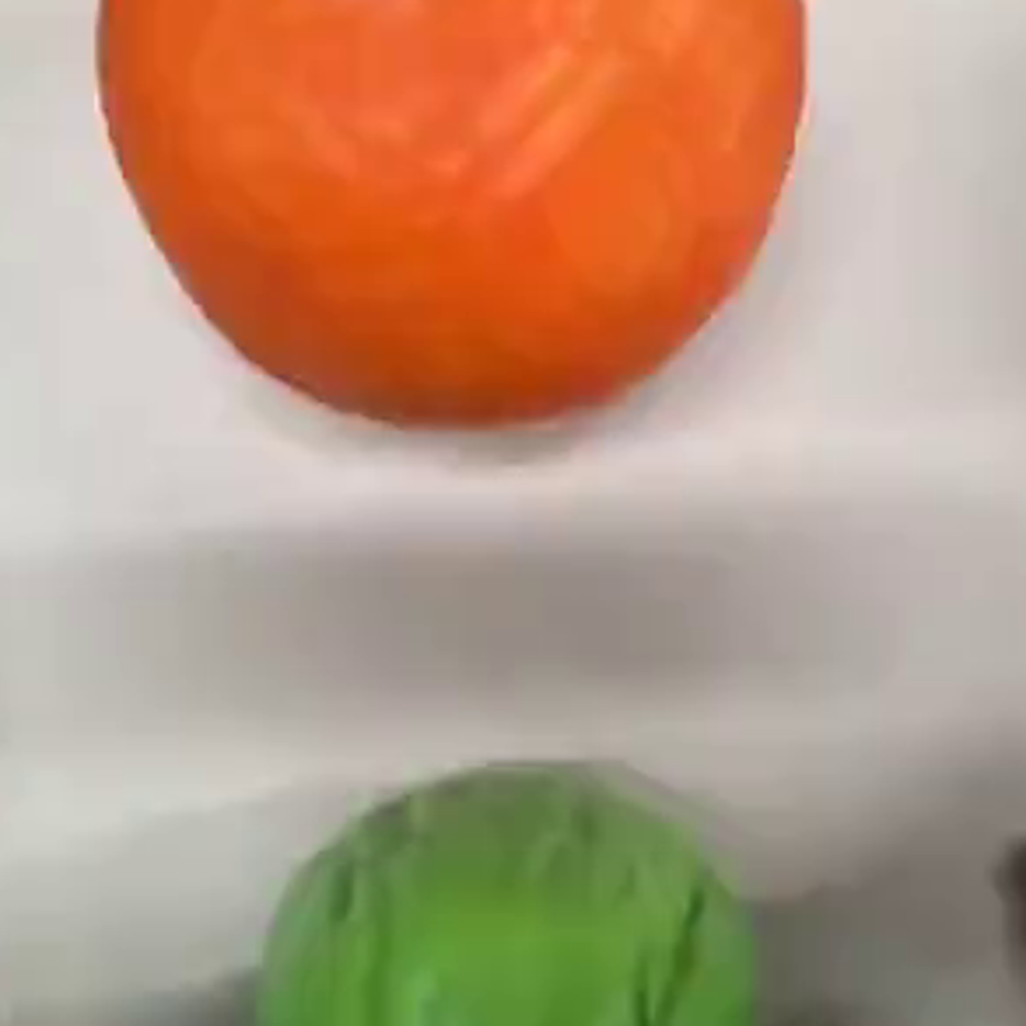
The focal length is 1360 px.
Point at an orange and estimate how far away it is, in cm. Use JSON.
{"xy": [456, 75], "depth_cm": 11.5}
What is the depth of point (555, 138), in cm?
11.8
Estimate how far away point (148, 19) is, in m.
0.120
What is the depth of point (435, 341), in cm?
12.9
